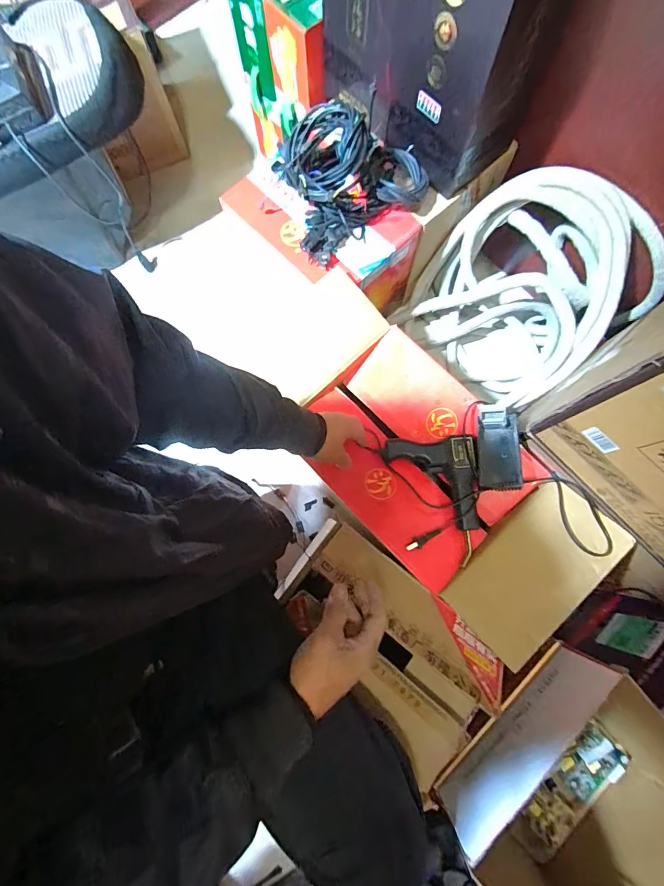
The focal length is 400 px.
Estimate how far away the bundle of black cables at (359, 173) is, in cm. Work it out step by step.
Edge pixels: (302, 249), (423, 168)
Actual size ≈ 26.5 cm
Apparent size = sqrt((423 - 302)^2 + (249 - 168)^2) = 146 px
Distance from the camera = focal length * actual size / apparent size = 400 * 26.5 / 146 = 72.6 cm
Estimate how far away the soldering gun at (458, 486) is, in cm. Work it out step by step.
Edge pixels: (468, 436), (468, 552)
Actual size ≈ 19.6 cm
Apparent size = 552 - 436 = 116 px
Distance from the camera = focal length * actual size / apparent size = 400 * 19.6 / 116 = 67.6 cm
